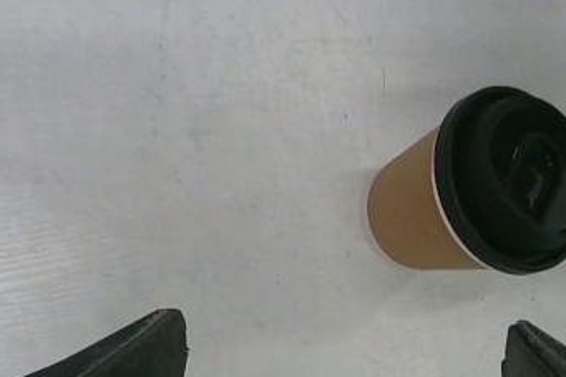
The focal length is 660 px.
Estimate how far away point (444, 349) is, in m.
0.387
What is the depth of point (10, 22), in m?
0.293
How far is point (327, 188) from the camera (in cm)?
36.3
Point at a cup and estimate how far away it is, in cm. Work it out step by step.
Location: (490, 193)
Opposite edges: (476, 268), (485, 89)
Apparent size = sqrt((485 - 476)**2 + (268 - 89)**2) = 179 px
Real size ~ 8.2 cm
Distance from the camera = focal length * real size / apparent size = 660 * 8.2 / 179 = 30.2 cm
